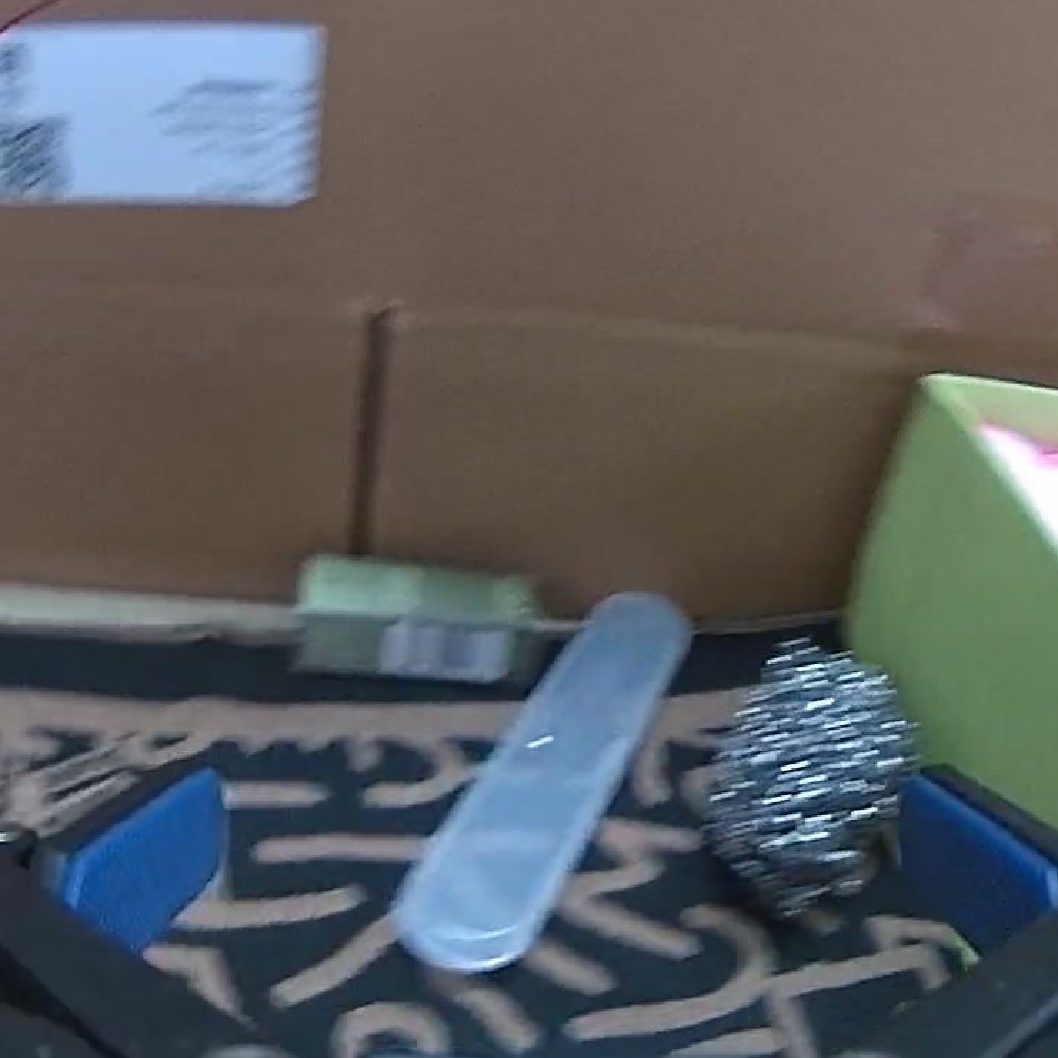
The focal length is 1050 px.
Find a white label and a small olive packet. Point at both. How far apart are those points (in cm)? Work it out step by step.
White label: at (142, 116), depth: about 20.0 cm
Small olive packet: at (413, 618), depth: about 26.2 cm
Difference across the image: about 12.3 cm
Depth difference = 26.2 - 20.0 = 6.2 cm
Straight-line distance = sqrt(difference across the image^2 + depth difference^2) = sqrt(12.3^2 + 6.2^2) = 13.8 cm
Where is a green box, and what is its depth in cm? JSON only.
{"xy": [1027, 644], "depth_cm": 21.8}
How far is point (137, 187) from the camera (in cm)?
20.9
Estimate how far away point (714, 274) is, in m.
0.247
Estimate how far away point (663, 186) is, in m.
0.231
